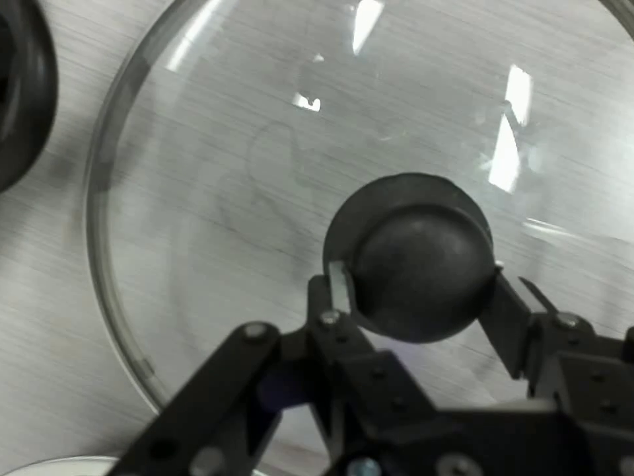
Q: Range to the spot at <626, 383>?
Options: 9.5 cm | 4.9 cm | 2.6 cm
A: 9.5 cm
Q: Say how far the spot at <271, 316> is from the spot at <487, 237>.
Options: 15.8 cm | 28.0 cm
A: 15.8 cm
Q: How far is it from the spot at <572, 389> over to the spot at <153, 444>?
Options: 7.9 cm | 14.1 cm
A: 7.9 cm
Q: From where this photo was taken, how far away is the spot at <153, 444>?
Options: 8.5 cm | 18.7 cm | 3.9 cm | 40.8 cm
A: 8.5 cm
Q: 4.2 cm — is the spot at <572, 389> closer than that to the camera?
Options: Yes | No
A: No
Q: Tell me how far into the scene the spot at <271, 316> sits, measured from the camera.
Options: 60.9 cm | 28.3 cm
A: 28.3 cm
